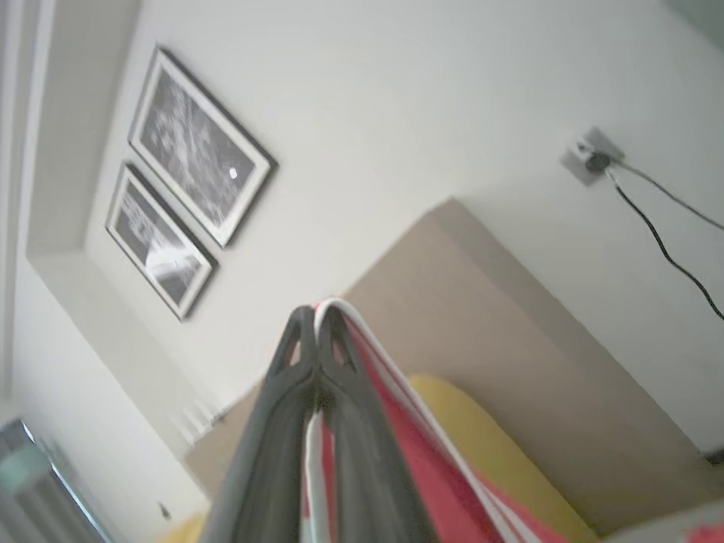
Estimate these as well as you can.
Query: Tell me: the point at (278, 160) or the point at (434, 299), which is nearer the camera? Reply in plain English.
Result: Comparing the point at (278, 160) with the point at (434, 299), the nearer to the camera is the point at (434, 299).
Query: The point at (373, 130): more than 20 inches from the lens or not? Reply YES or NO.
Result: YES
Query: Range to the point at (21, 399)? Reply in plain English.
Result: The distance between the lens and the point at (21, 399) is 91.8 inches.
